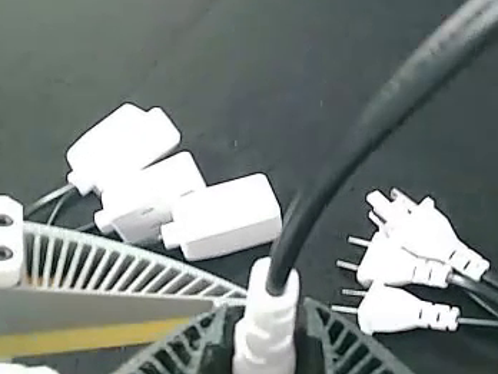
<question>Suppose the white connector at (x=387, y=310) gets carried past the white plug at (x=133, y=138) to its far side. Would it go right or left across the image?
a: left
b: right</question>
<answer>a</answer>
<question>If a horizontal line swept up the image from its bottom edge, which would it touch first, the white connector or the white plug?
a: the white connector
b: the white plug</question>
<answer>a</answer>
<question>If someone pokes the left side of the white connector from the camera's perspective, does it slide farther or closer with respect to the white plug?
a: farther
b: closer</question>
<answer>a</answer>
